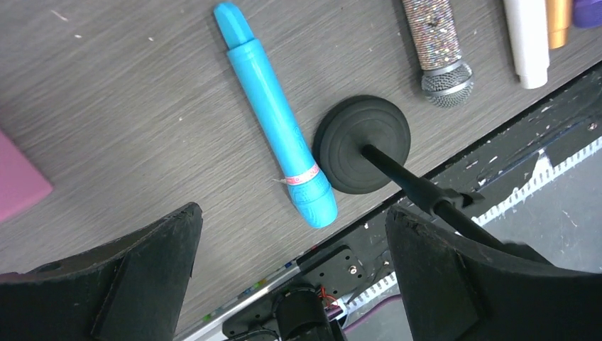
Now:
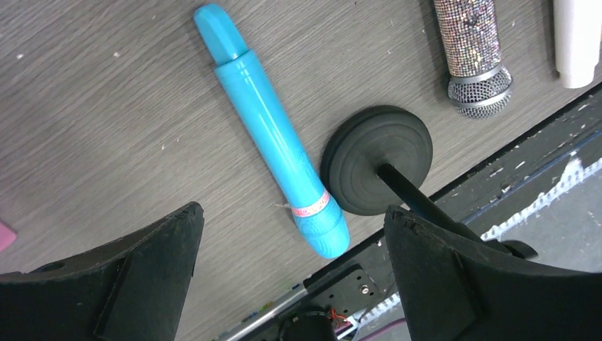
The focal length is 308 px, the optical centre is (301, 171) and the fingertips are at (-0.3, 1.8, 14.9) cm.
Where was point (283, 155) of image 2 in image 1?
[280, 129]
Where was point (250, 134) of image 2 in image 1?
[253, 111]
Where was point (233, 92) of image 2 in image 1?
[241, 72]
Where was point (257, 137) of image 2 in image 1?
[259, 113]
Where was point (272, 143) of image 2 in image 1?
[272, 118]
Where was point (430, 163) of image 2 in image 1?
[409, 149]
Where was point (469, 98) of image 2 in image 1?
[437, 87]
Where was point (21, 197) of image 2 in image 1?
[61, 154]
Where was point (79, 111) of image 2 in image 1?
[117, 83]
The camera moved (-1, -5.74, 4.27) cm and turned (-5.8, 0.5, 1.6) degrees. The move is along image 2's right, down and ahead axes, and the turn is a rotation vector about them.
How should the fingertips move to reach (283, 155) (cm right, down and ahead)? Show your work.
Match in image 1: (280, 129)
Lens distortion: small
With the camera's turn undone = (280, 129) rotated by (5.8, -0.5, -1.6) degrees = (275, 97)
Shift in y = 97 - 155 = -58 px
Pixels from centre = 97 - 171 = -74 px
Depth = (focal length · move down - pixels from centre · move ahead) / shift = (308 · (-5.74) - (-74) · 4.27) / (-58) = (-1767.92 - (-315.98)) / (-58) = -1451.94 / (-58) = 25.0 cm
Right of the camera = (x - centre x) · depth / focal length = (283 - 301) · 25.0 / 308 = -1.5 cm
Down from the camera = (y - centre y) · depth / focal length = (155 - 171) · 25.0 / 308 = -1.3 cm
Offset = (right, down, depth) - fingertips = (-1.5, -1.3, 25.0) - (-0.3, 1.8, 14.9) = (-1.2, -3.1, 10.1) cm
Between the fingers? no
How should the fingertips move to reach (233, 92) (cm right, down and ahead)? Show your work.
Match in image 1: (241, 72)
Lens distortion: small
With the camera's turn undone = (241, 72) rotated by (5.8, -0.5, -1.6) degrees = (233, 38)
Shift in y = 38 - 92 = -54 px
Pixels from centre = 38 - 171 = -133 px
Depth = (focal length · move down - pixels from centre · move ahead) / shift = (308 · (-5.74) - (-133) · 4.27) / (-54) = (-1767.92 - (-567.91)) / (-54) = -1200.01 / (-54) = 22.2 cm
Right of the camera = (x - centre x) · depth / focal length = (233 - 301) · 22.2 / 308 = -4.9 cm
Down from the camera = (y - centre y) · depth / focal length = (92 - 171) · 22.2 / 308 = -5.7 cm
Offset = (right, down, depth) - fingertips = (-4.9, -5.7, 22.2) - (-0.3, 1.8, 14.9) = (-4.6, -7.5, 7.3) cm
Between the fingers? no
